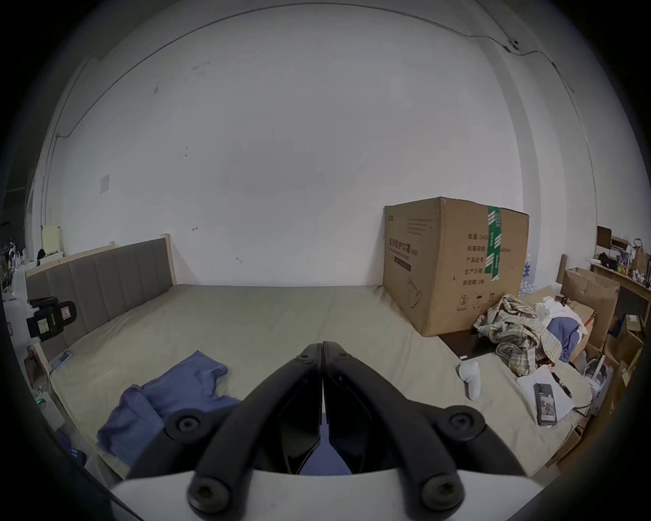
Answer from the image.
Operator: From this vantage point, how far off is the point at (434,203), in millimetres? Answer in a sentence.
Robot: The distance from the camera to the point at (434,203) is 559 mm.
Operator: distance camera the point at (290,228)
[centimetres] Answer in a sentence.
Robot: The point at (290,228) sits 113.6 cm from the camera.
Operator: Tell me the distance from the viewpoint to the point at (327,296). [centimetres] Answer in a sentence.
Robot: The distance between the lens and the point at (327,296) is 102.6 cm.
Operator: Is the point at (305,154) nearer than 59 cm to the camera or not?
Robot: No
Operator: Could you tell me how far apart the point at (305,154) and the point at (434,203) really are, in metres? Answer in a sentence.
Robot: The distance from the point at (305,154) to the point at (434,203) is 0.809 m.
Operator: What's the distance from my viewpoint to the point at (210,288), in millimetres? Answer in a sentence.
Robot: Looking through the camera, the point at (210,288) is about 1123 mm away.
